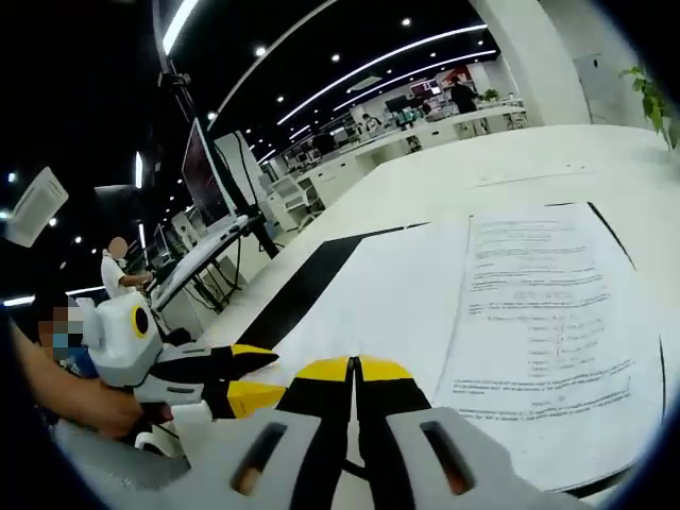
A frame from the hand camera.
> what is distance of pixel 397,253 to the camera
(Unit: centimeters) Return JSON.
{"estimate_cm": 28.7}
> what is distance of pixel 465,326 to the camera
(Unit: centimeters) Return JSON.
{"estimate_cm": 14.9}
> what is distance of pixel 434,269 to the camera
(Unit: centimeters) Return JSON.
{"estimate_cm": 22.4}
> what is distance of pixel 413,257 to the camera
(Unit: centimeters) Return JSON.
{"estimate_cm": 26.1}
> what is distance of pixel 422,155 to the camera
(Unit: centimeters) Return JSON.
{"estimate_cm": 79.3}
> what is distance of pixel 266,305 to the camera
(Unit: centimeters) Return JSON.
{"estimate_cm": 35.3}
